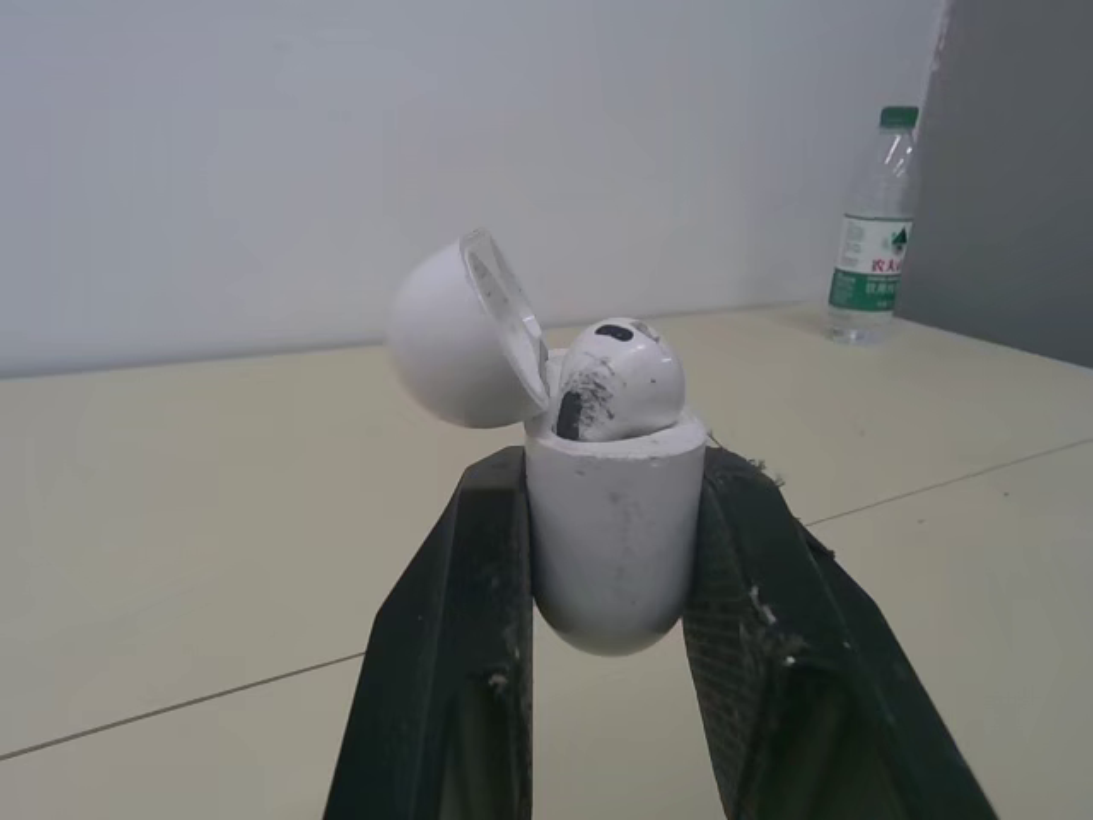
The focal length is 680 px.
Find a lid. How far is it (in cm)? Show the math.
Position in the image: (465, 333)
Opposite edges: (425, 262), (506, 424)
Apparent size = √((506 − 425)² + (424 − 262)²) = 181 px
True size ≈ 1.9 cm
Distance from the camera = focal length × true size / apparent size = 680 × 1.9 / 181 = 7.1 cm
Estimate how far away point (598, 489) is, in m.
0.07
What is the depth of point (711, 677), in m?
0.07
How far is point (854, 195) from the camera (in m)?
0.67
